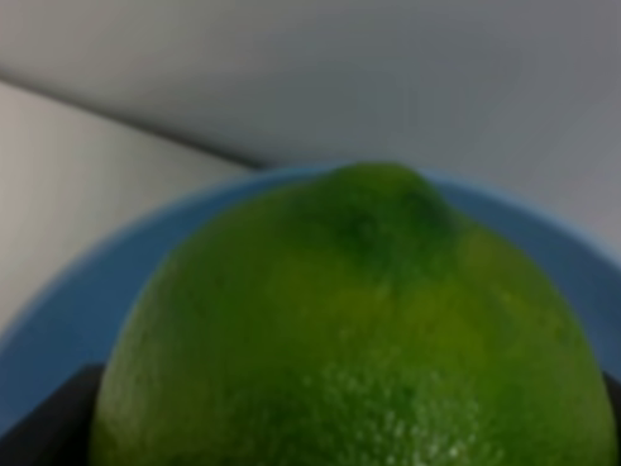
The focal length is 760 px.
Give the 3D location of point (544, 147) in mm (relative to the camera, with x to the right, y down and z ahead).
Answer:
(63, -23, 207)

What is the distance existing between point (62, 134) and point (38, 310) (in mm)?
138

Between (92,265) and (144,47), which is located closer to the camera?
(92,265)

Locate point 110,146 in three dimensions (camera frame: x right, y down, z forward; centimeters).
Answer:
(-8.3, -3.6, 31.9)

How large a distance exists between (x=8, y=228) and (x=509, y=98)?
209 mm

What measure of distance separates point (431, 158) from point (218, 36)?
0.074 meters

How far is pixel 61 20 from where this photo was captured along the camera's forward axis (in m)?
0.253

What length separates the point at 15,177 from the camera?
0.318 metres

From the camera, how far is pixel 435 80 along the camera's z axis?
19.8 centimetres

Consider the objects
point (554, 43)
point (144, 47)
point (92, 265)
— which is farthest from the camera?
point (144, 47)

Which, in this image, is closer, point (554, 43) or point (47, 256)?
point (554, 43)

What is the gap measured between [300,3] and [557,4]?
64mm

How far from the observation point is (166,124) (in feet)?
0.970

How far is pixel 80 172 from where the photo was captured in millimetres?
316

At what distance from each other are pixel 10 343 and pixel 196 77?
10.1 centimetres

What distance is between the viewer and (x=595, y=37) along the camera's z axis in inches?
6.42

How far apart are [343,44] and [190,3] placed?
46 mm

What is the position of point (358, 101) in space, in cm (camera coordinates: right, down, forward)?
(1.4, -3.8, 22.3)

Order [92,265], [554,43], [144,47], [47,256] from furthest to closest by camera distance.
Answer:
1. [47,256]
2. [144,47]
3. [92,265]
4. [554,43]

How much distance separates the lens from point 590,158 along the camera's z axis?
0.204 metres

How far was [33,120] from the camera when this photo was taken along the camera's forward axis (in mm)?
328

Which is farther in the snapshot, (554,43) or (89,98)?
(89,98)

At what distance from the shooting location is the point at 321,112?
0.777 ft
